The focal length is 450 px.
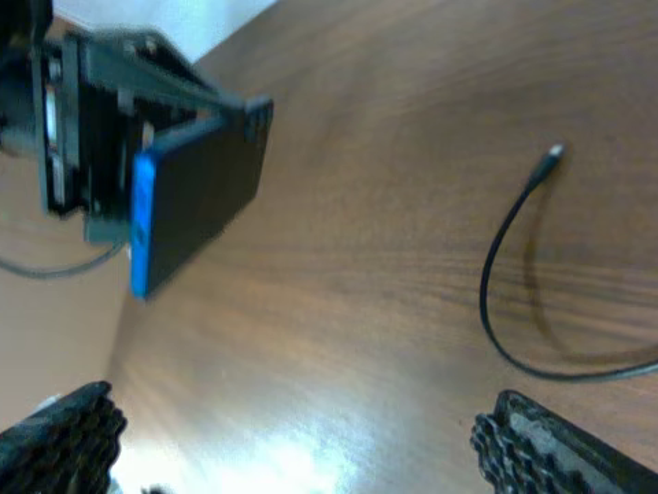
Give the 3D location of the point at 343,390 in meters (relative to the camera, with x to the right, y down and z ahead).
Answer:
(0.012, 0.123, 0.384)

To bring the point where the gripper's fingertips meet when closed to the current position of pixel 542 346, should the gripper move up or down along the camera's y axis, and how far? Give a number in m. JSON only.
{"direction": "down", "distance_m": 0.025}

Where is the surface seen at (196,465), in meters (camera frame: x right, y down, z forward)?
(-0.164, 0.270, 0.539)

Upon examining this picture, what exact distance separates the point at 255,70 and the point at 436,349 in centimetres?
52.9

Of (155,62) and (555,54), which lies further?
(555,54)

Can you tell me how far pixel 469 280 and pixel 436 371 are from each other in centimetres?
6.8

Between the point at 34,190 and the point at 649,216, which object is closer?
the point at 649,216

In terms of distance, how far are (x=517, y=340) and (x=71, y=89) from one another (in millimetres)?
291

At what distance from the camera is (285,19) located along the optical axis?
64.0 centimetres

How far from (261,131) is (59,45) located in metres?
0.120

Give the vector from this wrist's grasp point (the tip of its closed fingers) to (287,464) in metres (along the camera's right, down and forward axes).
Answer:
(-0.035, 0.170, 0.321)

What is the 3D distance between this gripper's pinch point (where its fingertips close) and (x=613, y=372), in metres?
0.214

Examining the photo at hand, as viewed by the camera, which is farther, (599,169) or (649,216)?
(599,169)

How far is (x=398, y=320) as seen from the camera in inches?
14.09

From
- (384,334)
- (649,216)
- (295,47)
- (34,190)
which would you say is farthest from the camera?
(34,190)

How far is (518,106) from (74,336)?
87.8cm

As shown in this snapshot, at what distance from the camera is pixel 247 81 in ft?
2.270

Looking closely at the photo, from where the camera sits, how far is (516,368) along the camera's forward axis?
0.280 m

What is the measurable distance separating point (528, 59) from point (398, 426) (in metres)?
0.283

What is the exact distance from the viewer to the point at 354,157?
0.447 m

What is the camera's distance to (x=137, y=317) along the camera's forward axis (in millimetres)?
826

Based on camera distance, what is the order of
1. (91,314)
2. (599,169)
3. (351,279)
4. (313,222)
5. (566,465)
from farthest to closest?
(91,314) → (313,222) → (351,279) → (599,169) → (566,465)

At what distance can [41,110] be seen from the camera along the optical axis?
226mm

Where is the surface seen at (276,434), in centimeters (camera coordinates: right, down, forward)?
(-5.3, 18.5, 43.8)

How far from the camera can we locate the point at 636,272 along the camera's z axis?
0.244 meters

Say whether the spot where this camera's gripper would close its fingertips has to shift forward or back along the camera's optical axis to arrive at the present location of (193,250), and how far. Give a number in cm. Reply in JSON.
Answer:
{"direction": "forward", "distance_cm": 14.7}

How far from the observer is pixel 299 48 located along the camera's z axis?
586 mm
